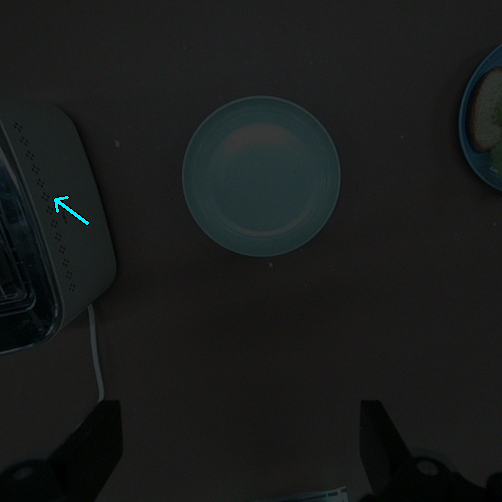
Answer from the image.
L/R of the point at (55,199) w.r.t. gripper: left
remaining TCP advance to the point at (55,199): 24.6 cm
